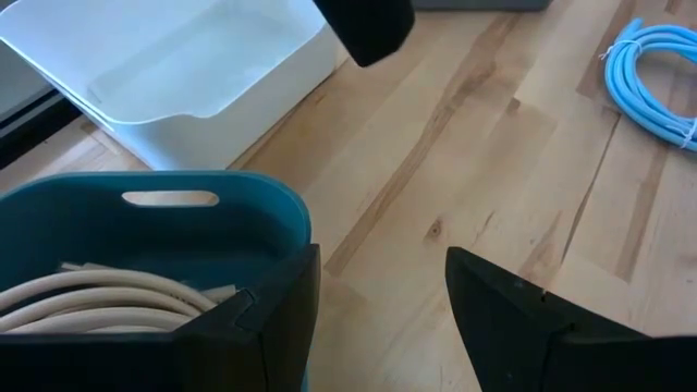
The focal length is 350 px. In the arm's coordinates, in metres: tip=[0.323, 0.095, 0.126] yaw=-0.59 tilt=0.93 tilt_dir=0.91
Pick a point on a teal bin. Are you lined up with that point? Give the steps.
Teal bin: at (164, 218)
Going straight down, the gripper lands at: (351, 342)
Offset right in the picture ≈ -0.107 m
Offset up in the picture ≈ 0.054 m
Picture right, in the arm's axes = (cos(yaw), sin(yaw)) = (cos(-0.59), sin(-0.59)) = (0.831, -0.556)
Picture up, in the arm's axes = (-sin(yaw), cos(yaw)) = (0.556, 0.831)
Move = offset right × picture right + offset up × picture up = -0.107 × (0.831, -0.556) + 0.054 × (0.556, 0.831) = (-0.059, 0.104) m
Target = tip + move = (0.323, 0.095) + (-0.059, 0.104) = (0.264, 0.199) m
Length of the move = √((-0.059)² + 0.104²) = 0.120 m
Lined up (within 0.02 m)? 0.120 ≥ 0.02, so no
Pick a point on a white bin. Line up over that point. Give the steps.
White bin: at (186, 65)
Going straight down, the gripper lands at: (351, 342)
Offset right in the picture ≈ -0.144 m
Offset up in the picture ≈ 0.218 m
Picture right, in the arm's axes = (cos(yaw), sin(yaw)) = (cos(-0.59), sin(-0.59)) = (0.831, -0.556)
Picture up, in the arm's axes = (-sin(yaw), cos(yaw)) = (0.556, 0.831)
Move = offset right × picture right + offset up × picture up = -0.144 × (0.831, -0.556) + 0.218 × (0.556, 0.831) = (0.002, 0.261) m
Target = tip + move = (0.323, 0.095) + (0.002, 0.261) = (0.325, 0.356) m
Length of the move = √(0.002² + 0.261²) = 0.261 m
Lined up before moving (within 0.02 m)? 0.261 ≥ 0.02, so no
